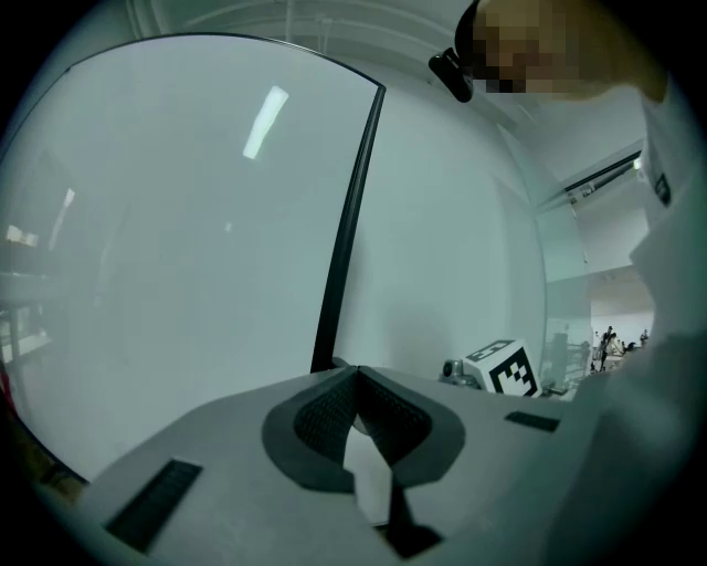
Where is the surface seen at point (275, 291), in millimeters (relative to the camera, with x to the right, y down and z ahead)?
(-239, 28, 476)

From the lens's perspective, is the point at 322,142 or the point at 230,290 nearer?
the point at 230,290

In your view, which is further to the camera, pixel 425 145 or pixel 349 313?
pixel 425 145

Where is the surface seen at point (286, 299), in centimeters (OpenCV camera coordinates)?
(-20.5, 5.1, 48.1)

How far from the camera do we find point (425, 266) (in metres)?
0.61

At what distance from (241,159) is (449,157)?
1031 mm

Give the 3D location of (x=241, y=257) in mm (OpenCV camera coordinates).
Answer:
(-355, -79, 462)

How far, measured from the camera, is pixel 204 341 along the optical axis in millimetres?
398

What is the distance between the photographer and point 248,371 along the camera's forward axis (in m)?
0.42

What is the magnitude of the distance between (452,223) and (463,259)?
166 millimetres

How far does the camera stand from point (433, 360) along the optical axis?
0.57 metres

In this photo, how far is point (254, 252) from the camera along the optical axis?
1.553ft

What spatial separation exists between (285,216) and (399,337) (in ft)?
1.87

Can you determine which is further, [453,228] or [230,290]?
[453,228]

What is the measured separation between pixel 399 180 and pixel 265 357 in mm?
825

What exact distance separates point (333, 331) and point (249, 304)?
40.7cm

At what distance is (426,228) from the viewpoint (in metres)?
0.63

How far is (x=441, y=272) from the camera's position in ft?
2.04

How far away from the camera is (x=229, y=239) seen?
459 millimetres

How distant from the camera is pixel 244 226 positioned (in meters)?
0.48

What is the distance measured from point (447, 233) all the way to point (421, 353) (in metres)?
0.51
